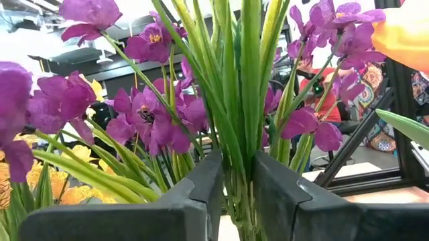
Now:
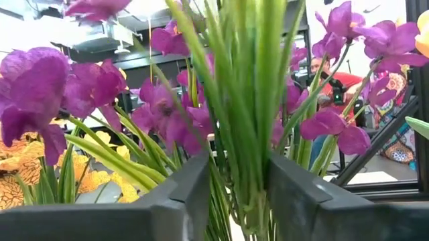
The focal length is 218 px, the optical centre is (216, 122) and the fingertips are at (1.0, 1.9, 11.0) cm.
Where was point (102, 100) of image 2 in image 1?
[72, 113]
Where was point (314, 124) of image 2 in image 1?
[291, 124]
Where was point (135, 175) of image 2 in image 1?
[112, 187]
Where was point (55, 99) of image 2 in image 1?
[18, 115]
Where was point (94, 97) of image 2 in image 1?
[62, 111]
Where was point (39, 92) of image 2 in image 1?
[1, 108]
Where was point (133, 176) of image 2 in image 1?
[110, 188]
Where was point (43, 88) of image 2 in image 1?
[3, 104]
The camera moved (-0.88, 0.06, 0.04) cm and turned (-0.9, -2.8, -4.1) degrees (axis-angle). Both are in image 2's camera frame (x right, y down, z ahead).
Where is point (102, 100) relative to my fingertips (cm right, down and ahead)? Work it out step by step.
Same point in image 1: (72, 113)
Lens distortion: small, but the shift is too small to rely on once the turn is undone
Depth by eye ≈ 10.6 cm
Right of the camera = (x - centre x) * depth / focal length = (102 - 216) * 10.6 / 218 = -5.5 cm
Down from the camera = (y - centre y) * depth / focal length = (100 - 122) * 10.6 / 218 = -1.1 cm
Offset = (right, down, depth) - fingertips = (-5.5, -1.1, 10.6) - (1.0, 1.9, 11.0) = (-6.5, -3.0, -0.4) cm
Would closing now pinch that exact spot? no
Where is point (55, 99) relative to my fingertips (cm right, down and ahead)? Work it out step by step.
Same point in image 1: (18, 115)
Lens distortion: small
Without the rotation = (18, 115) rotated by (0.9, 2.8, 4.1) degrees = (37, 99)
Disparity in x = 37 - 55 = -18 px
Pixels from centre = 37 - 216 = -179 px
Depth = (focal length * move right - pixels from centre * move ahead) / disparity = (218 * (-0.88) - (-179) * 0.04) / (-18) = (-191.84 - (-7.16)) / (-18) = -184.68 / (-18) = 10.3 cm
Right of the camera = (x - centre x) * depth / focal length = (55 - 216) * 10.3 / 218 = -7.6 cm
Down from the camera = (y - centre y) * depth / focal length = (99 - 122) * 10.3 / 218 = -1.1 cm
Offset = (right, down, depth) - fingertips = (-7.6, -1.1, 10.3) - (1.0, 1.9, 11.0) = (-8.6, -3.0, -0.7) cm
Would closing now pinch that exact spot? no
